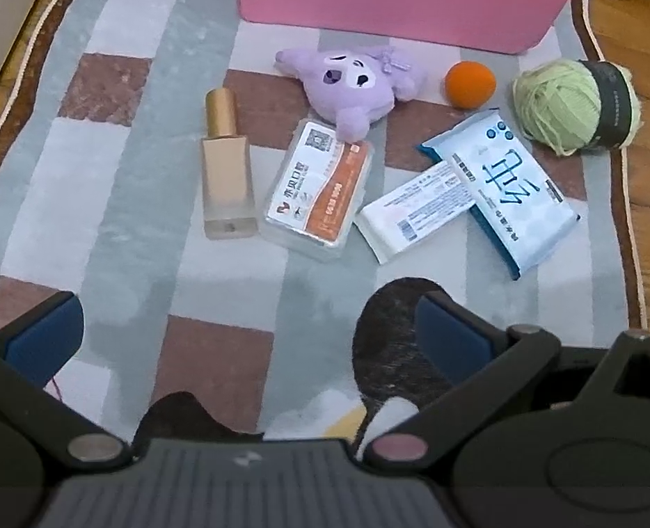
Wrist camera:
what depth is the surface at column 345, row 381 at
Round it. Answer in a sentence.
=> From the lens, the surface at column 345, row 381 is about 33 cm away.
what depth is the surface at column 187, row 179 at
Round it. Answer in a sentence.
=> From the lens, the surface at column 187, row 179 is about 35 cm away.
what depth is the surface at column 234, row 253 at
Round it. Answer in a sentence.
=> From the lens, the surface at column 234, row 253 is about 34 cm away.
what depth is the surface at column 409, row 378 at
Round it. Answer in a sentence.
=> From the lens, the surface at column 409, row 378 is about 34 cm away.
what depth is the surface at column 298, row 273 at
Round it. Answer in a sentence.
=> From the lens, the surface at column 298, row 273 is about 35 cm away.
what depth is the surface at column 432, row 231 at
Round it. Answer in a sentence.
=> From the lens, the surface at column 432, row 231 is about 35 cm away.
